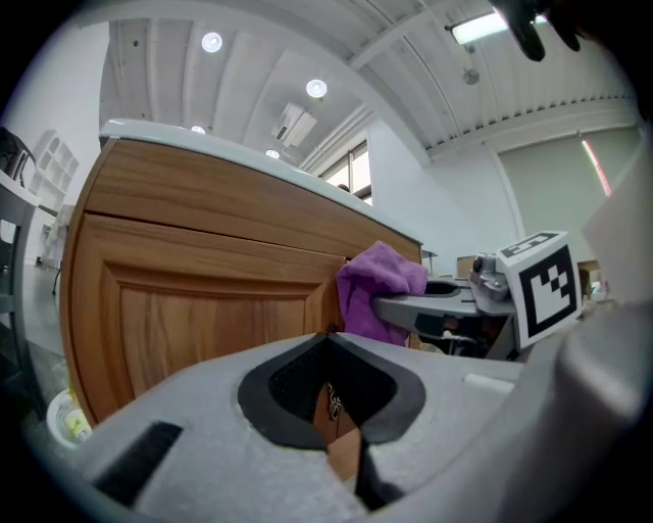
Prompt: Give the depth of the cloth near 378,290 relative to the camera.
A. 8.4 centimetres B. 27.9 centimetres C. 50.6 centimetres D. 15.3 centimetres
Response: D. 15.3 centimetres

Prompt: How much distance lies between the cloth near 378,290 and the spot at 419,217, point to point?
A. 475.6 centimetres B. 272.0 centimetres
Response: B. 272.0 centimetres

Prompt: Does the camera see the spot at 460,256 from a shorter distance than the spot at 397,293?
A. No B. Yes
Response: A. No

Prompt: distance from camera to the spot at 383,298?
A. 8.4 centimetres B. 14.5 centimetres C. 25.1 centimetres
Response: B. 14.5 centimetres

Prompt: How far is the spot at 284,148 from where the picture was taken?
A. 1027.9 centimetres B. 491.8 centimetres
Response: B. 491.8 centimetres

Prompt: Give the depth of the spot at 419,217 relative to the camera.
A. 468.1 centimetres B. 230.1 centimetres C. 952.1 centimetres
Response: B. 230.1 centimetres

